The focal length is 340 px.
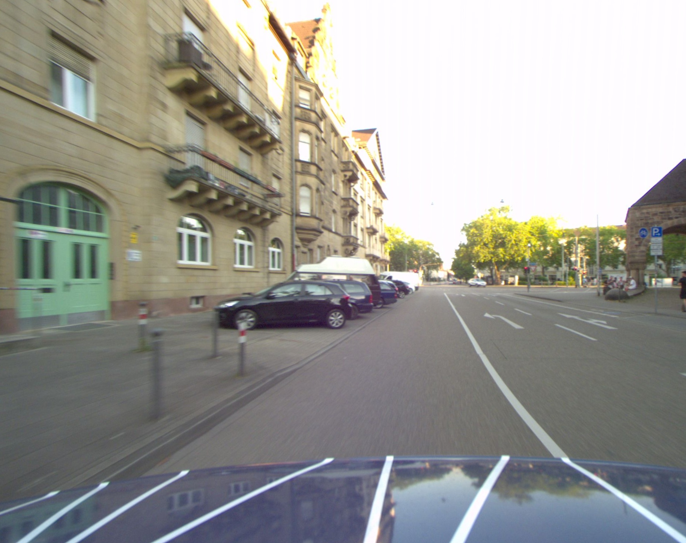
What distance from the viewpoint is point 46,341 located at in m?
8.63

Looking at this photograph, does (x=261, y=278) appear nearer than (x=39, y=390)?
No

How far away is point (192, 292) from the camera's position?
13363 millimetres

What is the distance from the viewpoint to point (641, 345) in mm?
7119

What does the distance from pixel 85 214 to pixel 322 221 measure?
49.0 ft

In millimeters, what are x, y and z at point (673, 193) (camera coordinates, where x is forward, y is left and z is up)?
(22117, -24290, 5739)

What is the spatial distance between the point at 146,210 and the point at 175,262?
1.88m

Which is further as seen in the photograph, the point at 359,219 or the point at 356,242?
the point at 359,219

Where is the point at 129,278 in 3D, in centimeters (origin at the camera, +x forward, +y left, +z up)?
(1140, 633, -25)

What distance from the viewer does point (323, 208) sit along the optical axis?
2875 cm

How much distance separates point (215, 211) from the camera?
14223 millimetres

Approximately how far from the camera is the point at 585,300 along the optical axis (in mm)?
20677

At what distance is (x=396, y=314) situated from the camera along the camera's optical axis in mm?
16056

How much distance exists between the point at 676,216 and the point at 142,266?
104ft

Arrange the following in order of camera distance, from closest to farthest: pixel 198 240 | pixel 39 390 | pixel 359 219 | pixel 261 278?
1. pixel 39 390
2. pixel 198 240
3. pixel 261 278
4. pixel 359 219

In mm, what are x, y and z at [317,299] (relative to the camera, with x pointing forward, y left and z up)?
(10541, 697, -864)

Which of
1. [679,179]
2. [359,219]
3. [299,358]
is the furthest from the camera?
[359,219]

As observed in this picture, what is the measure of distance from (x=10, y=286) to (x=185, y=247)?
5.22 metres

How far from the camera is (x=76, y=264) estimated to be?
37.8 ft

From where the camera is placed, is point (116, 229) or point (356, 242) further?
point (356, 242)

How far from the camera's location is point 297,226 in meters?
23.2

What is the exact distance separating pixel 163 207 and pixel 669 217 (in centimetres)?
3089

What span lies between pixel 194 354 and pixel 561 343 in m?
8.39
